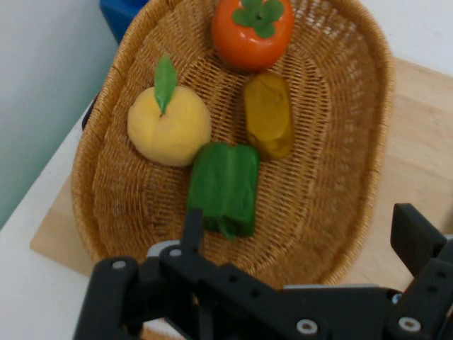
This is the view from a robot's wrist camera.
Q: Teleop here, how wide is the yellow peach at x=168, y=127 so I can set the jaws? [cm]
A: Approx. 7.9 cm.
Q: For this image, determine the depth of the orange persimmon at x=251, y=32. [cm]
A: Approx. 42.9 cm.
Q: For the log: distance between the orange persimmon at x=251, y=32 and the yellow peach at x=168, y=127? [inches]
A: Approx. 5.1 in.
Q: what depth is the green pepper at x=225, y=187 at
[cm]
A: Approx. 37.5 cm.
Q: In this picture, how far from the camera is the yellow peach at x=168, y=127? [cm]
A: Approx. 39.2 cm.
